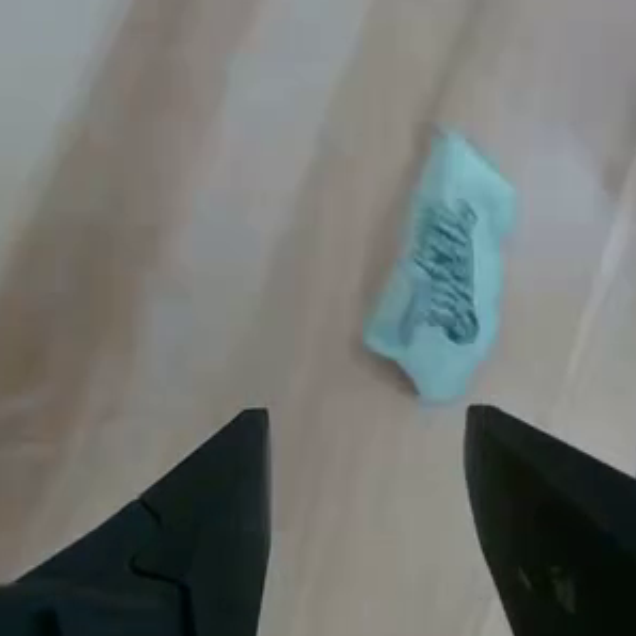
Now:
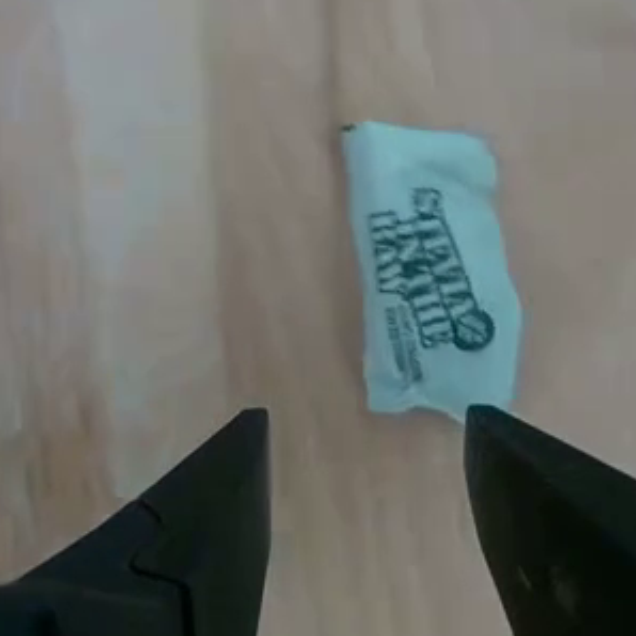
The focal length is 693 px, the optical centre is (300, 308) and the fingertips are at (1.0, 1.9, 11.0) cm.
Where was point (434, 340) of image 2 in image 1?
[436, 320]
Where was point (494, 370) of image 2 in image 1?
[465, 362]
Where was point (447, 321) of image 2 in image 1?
[451, 309]
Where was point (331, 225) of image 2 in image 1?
[393, 201]
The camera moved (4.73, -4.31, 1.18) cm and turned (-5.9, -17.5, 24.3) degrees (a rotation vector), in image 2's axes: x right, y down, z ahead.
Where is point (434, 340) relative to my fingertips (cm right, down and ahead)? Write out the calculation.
Same point in image 1: (436, 320)
Lens distortion: small
Without the rotation = (436, 320) rotated by (5.9, 17.5, -24.3) degrees = (649, 135)
Shift in x = 649 − 434 = 215 px
Pixels from centre = 649 − 300 = 349 px
Depth = (focal length × move right − pixels from centre × move ahead) ÷ shift = (693 × 4.73 − 349 × 1.18) ÷ 215 = (3277.89 − 411.82) ÷ 215 = 2866.07 ÷ 215 = 13.3 cm
Right of the camera = (x − centre x) × depth ÷ focal length = (434 − 300) × 13.3 ÷ 693 = 2.6 cm
Down from the camera = (y − centre y) × depth ÷ focal length = (340 − 308) × 13.3 ÷ 693 = 0.6 cm
From the fingertips = (right, down, depth) − fingertips = (2.6, 0.6, 13.3) − (1.0, 1.9, 11.0) = (1.6, -1.3, 2.3) cm
Between the fingers? no
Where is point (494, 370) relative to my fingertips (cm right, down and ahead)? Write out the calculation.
Same point in image 1: (465, 362)
Lens distortion: small
Without the rotation = (465, 362) rotated by (5.9, 17.5, -24.3) degrees = (702, 163)
Shift in x = 702 − 494 = 208 px
Pixels from centre = 702 − 300 = 402 px
Depth = (focal length × move right − pixels from centre × move ahead) ÷ shift = (693 × 4.73 − 402 × 1.18) ÷ 208 = (3277.89 − 474.36) ÷ 208 = 2803.53 ÷ 208 = 13.5 cm
Right of the camera = (x − centre x) × depth ÷ focal length = (494 − 300) × 13.5 ÷ 693 = 3.8 cm
Down from the camera = (y − centre y) × depth ÷ focal length = (370 − 308) × 13.5 ÷ 693 = 1.2 cm
From the fingertips = (right, down, depth) − fingertips = (3.8, 1.2, 13.5) − (1.0, 1.9, 11.0) = (2.8, -0.7, 2.5) cm
Between the fingers? no
